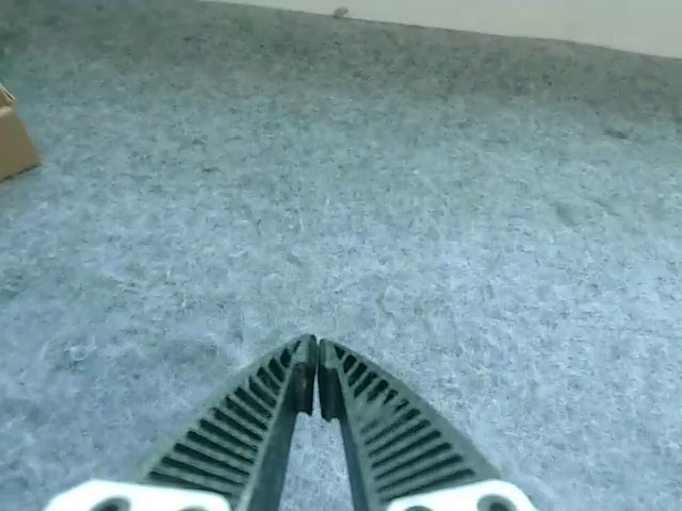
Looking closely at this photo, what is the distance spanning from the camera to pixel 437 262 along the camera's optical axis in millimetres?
276

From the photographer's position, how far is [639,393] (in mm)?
240

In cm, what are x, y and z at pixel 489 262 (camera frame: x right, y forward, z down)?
(8.0, 28.0, 0.4)

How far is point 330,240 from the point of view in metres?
0.277

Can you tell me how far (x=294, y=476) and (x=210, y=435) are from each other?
0.412ft

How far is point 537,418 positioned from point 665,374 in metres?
0.079

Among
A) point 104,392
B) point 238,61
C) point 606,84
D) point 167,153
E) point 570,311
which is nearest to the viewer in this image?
point 104,392

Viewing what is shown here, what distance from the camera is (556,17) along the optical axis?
42.4cm

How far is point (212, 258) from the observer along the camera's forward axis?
0.855 ft

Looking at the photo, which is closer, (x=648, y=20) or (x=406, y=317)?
(x=406, y=317)

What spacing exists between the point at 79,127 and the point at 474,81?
0.951 feet

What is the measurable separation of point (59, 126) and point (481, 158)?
0.279 m

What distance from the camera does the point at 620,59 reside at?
0.432 metres

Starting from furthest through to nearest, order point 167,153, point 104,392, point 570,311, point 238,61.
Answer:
point 238,61 > point 167,153 > point 570,311 > point 104,392

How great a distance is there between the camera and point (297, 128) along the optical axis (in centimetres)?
33.2

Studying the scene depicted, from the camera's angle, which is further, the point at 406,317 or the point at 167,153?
the point at 167,153

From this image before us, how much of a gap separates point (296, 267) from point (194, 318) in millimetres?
59

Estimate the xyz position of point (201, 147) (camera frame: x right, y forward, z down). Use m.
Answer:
(-0.098, 0.311, -0.070)

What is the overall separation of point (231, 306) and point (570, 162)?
253mm

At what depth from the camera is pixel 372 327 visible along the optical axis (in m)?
0.246

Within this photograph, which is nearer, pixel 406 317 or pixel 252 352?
pixel 252 352

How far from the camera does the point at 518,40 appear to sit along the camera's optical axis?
0.430 meters

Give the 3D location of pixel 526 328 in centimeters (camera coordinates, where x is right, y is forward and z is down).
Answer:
(9.2, 25.6, 3.8)
